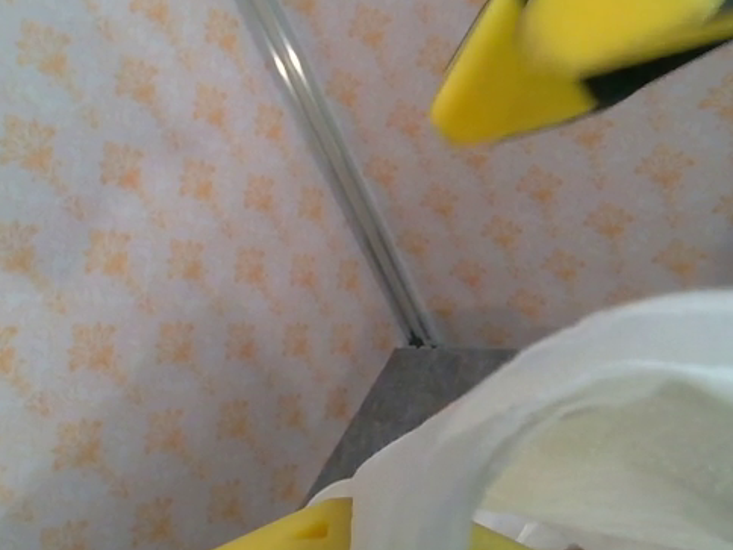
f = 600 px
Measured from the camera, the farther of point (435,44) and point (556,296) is point (556,296).
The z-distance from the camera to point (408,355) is 94 centimetres.
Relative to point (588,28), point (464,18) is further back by 53 centimetres.
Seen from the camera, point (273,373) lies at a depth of 76 centimetres.
